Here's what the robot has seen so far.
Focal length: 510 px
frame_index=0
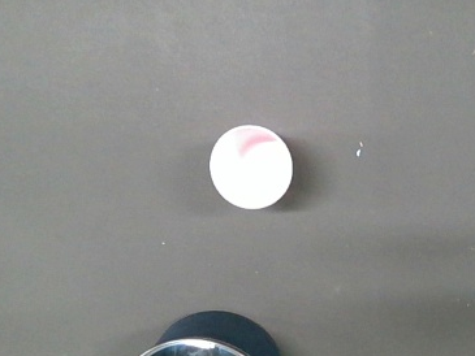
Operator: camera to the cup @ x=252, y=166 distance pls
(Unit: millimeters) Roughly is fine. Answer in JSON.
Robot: {"answer_mm": 484}
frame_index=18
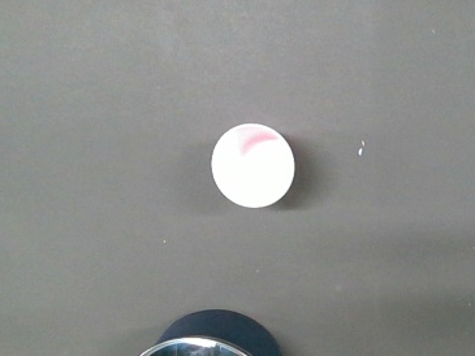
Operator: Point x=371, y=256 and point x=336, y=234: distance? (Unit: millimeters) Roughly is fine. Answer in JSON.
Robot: {"answer_mm": 46}
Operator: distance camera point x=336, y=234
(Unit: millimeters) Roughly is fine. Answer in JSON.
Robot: {"answer_mm": 540}
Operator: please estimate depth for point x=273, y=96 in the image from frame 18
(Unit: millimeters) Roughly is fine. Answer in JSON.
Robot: {"answer_mm": 531}
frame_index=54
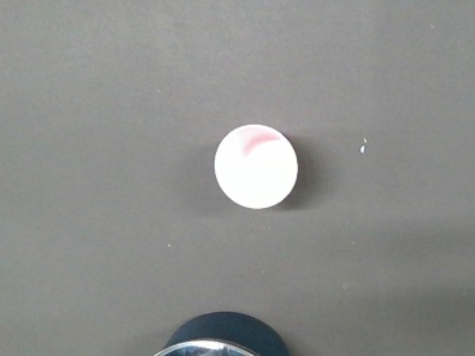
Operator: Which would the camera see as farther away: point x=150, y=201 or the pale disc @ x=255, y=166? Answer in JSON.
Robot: {"answer": "point x=150, y=201"}
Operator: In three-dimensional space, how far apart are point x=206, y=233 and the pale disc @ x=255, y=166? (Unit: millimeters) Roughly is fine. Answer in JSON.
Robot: {"answer_mm": 124}
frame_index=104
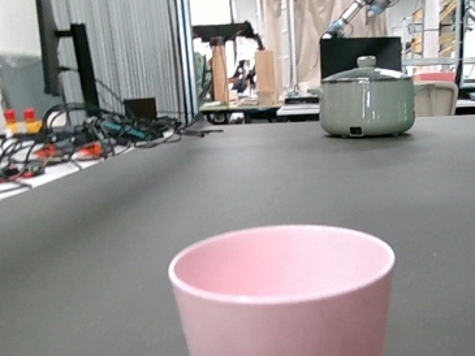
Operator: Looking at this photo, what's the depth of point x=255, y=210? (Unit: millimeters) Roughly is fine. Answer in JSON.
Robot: {"answer_mm": 586}
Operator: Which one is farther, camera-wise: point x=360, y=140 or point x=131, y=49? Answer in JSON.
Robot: {"answer": "point x=131, y=49"}
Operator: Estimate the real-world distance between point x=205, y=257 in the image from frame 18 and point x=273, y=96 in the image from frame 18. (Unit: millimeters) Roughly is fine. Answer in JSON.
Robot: {"answer_mm": 193}
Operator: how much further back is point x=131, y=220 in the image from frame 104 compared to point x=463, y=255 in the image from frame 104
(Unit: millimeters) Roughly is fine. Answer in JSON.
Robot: {"answer_mm": 204}
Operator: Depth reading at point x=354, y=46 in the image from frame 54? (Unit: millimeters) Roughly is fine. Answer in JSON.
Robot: {"answer_mm": 508}
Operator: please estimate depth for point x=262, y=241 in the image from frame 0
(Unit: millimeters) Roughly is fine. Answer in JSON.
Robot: {"answer_mm": 558}
